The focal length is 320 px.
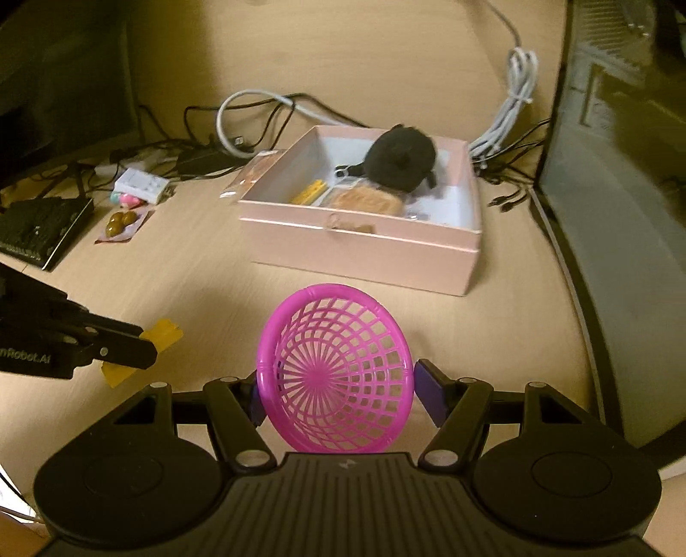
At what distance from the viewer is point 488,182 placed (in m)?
0.389

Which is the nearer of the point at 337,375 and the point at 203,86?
the point at 337,375

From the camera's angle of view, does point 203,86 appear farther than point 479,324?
Yes

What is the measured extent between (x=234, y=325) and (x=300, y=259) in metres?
0.080

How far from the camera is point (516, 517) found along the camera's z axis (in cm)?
3.7

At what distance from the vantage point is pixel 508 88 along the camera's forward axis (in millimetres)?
300

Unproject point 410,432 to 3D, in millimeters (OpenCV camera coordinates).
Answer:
(40, 91, 185)

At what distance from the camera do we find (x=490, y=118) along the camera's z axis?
0.358 metres

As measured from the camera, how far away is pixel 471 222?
0.245m

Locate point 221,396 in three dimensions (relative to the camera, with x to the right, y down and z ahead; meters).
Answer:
(-0.036, 0.030, 0.081)

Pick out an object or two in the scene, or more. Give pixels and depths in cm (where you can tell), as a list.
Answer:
- pink plastic mesh basket (337, 364)
- box (365, 249): 24.5 cm

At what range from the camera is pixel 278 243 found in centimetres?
26.4

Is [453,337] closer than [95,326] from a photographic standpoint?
No

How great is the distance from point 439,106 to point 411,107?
0.039 meters

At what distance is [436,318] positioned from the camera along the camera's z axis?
0.802 feet

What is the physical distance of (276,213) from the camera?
9.57 inches

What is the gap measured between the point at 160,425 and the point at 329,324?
0.077 m

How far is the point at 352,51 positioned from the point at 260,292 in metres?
0.333
